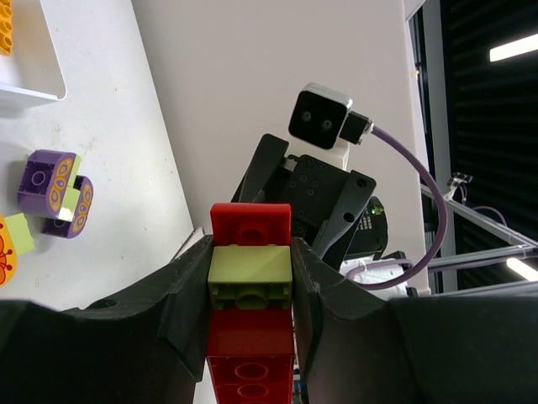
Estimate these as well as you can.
1. Which is shorter in length in real life, the red lego at (239, 223) or the purple rounded brick at (47, 172)?
the red lego
2. Which side of the purple rounded brick at (47, 172) is the red lego at (239, 223) on in the image, left or right?
right
3. Thinking about the purple rounded brick at (47, 172), would the red lego at (239, 223) need to go farther away from the camera or closer to the camera to end up in the same spot?
farther
